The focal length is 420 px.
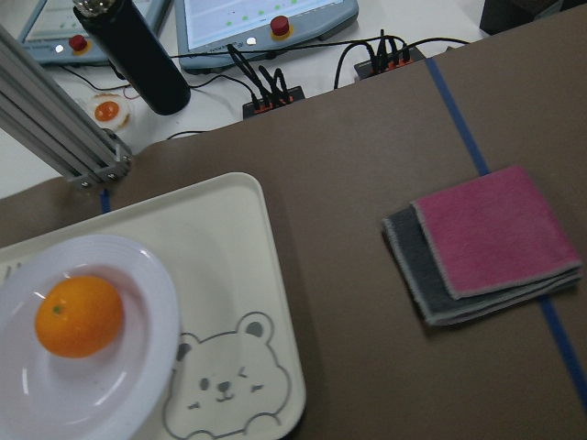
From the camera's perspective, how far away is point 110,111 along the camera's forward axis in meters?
0.712

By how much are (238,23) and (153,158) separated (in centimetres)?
34.4

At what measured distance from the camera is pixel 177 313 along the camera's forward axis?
0.398 meters

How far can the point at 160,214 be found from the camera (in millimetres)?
476

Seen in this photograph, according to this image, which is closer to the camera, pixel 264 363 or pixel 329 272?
pixel 264 363

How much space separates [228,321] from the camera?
0.400 m

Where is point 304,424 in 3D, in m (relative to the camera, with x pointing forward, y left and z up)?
(0.344, -0.008, -0.168)

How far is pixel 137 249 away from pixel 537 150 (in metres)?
0.400

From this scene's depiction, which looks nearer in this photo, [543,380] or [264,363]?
[543,380]

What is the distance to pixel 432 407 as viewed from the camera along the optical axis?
1.070 feet

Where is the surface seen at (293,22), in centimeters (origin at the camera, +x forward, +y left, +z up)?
(69.3, 0.1, 32.2)

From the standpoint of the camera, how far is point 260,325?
39.0cm

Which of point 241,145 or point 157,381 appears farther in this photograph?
point 241,145

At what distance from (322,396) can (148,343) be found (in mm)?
169

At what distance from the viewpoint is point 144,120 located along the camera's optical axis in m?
0.688

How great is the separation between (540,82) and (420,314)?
10.59 inches

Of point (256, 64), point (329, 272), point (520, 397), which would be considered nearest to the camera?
point (520, 397)

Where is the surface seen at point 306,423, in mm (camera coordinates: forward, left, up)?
(343, -11, -167)

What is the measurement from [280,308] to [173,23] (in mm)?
627

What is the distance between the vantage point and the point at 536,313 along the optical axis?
334mm

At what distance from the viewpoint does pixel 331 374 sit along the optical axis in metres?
0.355

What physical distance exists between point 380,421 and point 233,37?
628mm

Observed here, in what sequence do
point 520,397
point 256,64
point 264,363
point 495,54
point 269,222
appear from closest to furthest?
point 520,397, point 264,363, point 269,222, point 495,54, point 256,64
